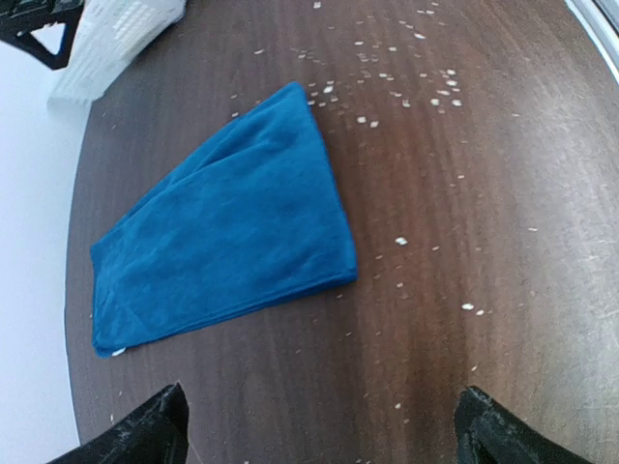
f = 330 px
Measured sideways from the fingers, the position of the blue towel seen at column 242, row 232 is 0.05 metres left.
